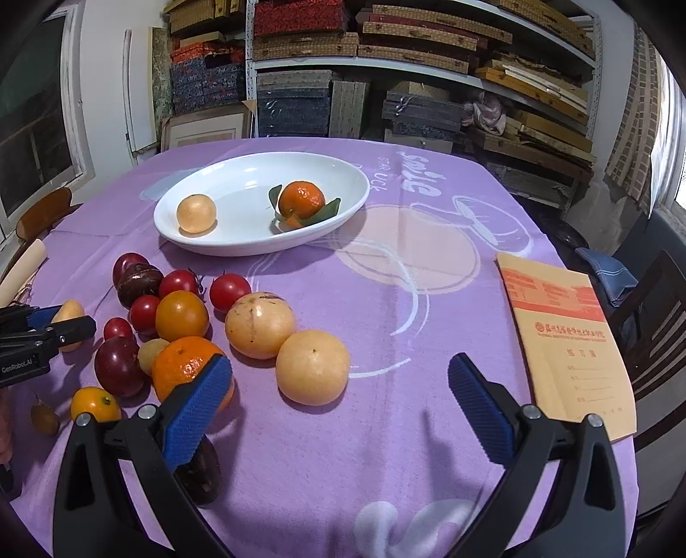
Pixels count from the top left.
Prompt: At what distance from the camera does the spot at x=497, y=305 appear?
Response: 20.7 centimetres

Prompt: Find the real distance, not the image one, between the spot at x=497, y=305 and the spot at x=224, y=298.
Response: 22.8 centimetres

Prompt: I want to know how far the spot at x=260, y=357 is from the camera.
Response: 15.4 centimetres

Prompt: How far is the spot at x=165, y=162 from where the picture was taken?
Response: 53.6 centimetres

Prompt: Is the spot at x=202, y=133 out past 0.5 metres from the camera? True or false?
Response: true

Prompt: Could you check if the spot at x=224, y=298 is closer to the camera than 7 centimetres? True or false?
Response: false

